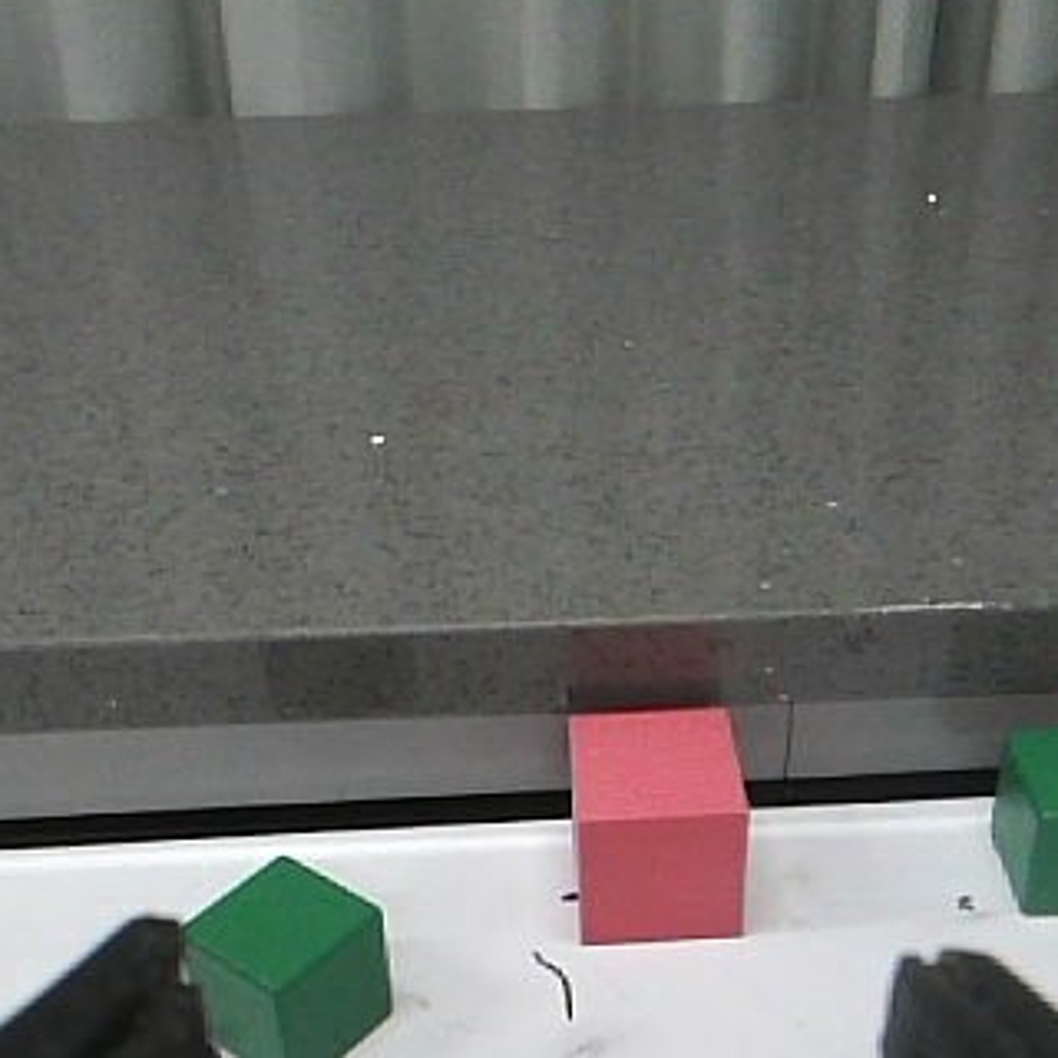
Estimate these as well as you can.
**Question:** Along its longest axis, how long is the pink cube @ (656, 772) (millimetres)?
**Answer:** In the real world, the longest dimension of the pink cube @ (656, 772) is about 81mm.

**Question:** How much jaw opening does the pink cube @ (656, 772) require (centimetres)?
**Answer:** The pink cube @ (656, 772) is roughly 5.7cm across.

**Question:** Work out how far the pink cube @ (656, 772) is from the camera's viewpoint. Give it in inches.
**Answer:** In camera coordinates, the pink cube @ (656, 772) has a depth of 22.4in.

